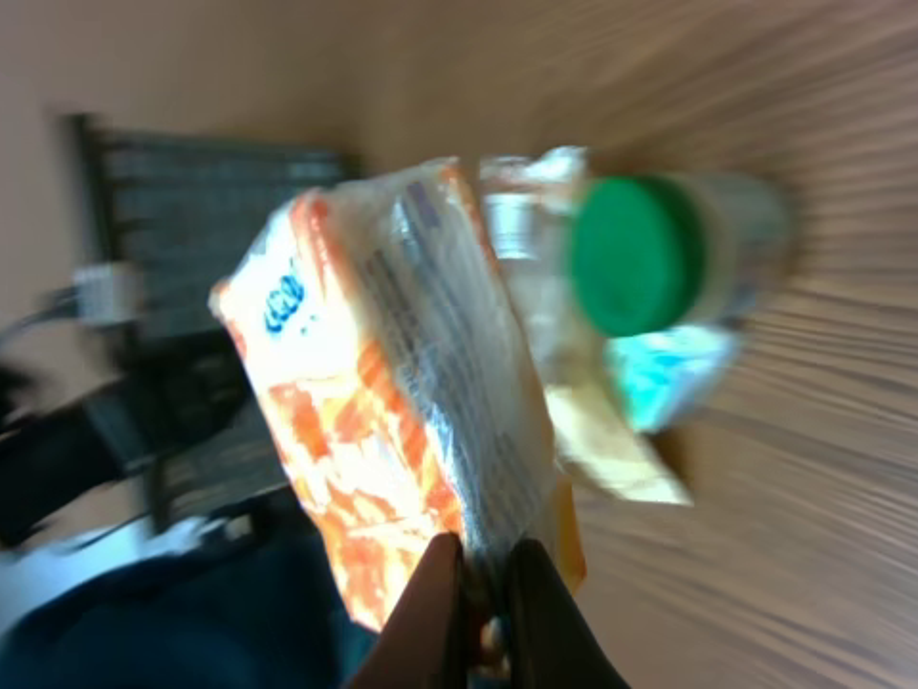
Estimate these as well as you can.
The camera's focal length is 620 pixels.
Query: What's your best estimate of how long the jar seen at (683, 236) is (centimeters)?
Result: 9.7 cm.
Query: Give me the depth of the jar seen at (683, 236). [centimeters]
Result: 22.7 cm.
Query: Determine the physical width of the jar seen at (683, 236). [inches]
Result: 2.3 in.
